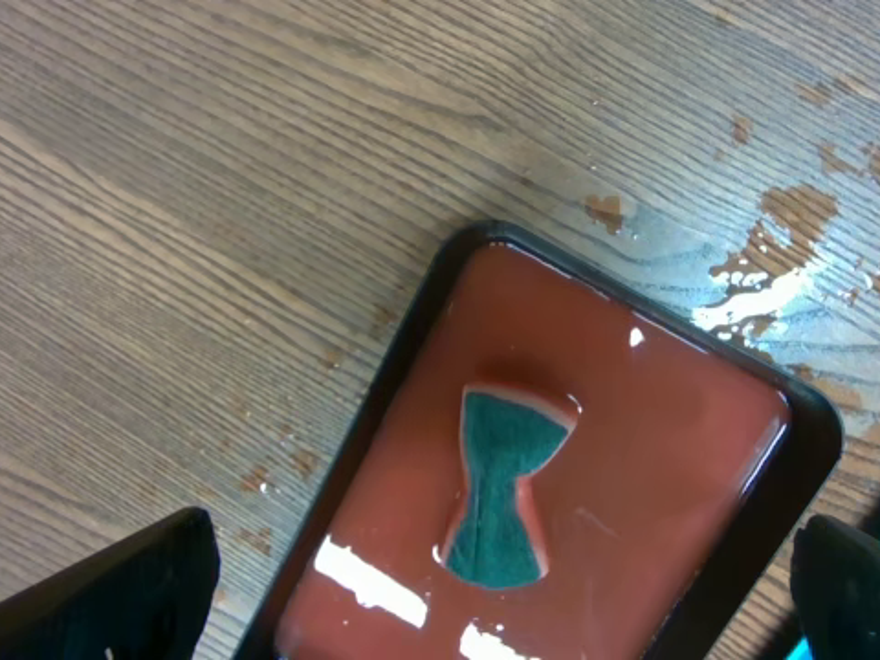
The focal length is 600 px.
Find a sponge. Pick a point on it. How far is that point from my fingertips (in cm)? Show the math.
Where the fingertips would meet: at (501, 542), depth ≈ 9.5 cm
Sponge: at (517, 422), depth ≈ 26.3 cm
Ahead = object depth - fingertip depth = 26.3 - 9.5 = 16.8 cm
Right of the fingertips ≈ 0.6 cm
Down from the fingertips ≈ 0.6 cm
Distance = √(ahead² + right² + down²) = √(16.8² + 0.6² + 0.6²) = 16.8 cm
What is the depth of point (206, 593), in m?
0.093
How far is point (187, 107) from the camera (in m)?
0.291
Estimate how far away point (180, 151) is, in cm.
29.4
